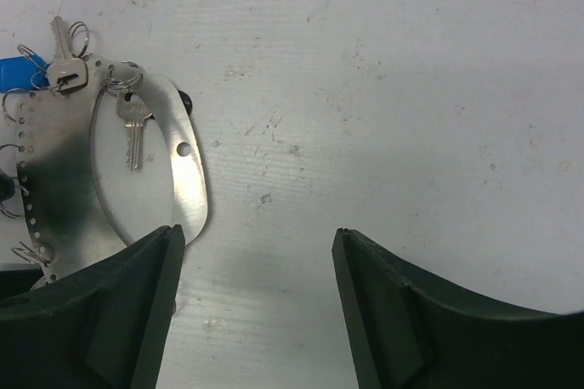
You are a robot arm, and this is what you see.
**Question:** what's the forward distance to the blue tag near <15, 74> from the fingertips along the gripper's pointing direction
Round it. Write numbers in words.
**Answer:** thirteen centimetres

**Question:** what's the forward distance to the silver key near <67, 68> from the fingertips along the gripper's pointing direction
Round it. Write numbers in words.
**Answer:** thirteen centimetres

**Question:** How far left/right must the TCP travel to sit in line with the silver key near <67, 68>? Round it. Write numbers in words.
**Answer:** thirteen centimetres to the left

**Question:** Could you work out how far sideways the hand must move to line up with the blue tag near <15, 74>? Round it. Write numbers in words.
**Answer:** sixteen centimetres to the left

